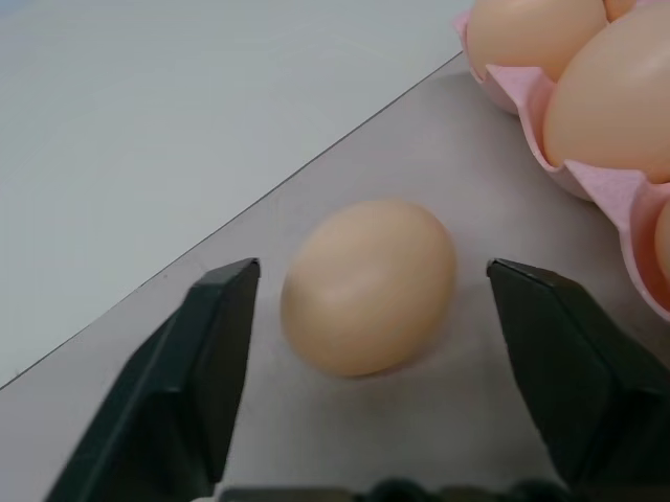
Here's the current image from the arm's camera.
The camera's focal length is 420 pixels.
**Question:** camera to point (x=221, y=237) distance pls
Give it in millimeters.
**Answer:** About 149 millimeters.

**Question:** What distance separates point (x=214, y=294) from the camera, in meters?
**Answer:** 0.079 meters or so.

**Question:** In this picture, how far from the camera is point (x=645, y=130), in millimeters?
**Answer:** 91 millimeters.

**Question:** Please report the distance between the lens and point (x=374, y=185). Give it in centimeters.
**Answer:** Around 14.8 centimeters.

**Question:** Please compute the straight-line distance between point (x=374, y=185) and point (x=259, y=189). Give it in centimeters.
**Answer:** Roughly 4.4 centimeters in a straight line.

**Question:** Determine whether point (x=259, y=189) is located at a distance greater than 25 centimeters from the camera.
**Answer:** no

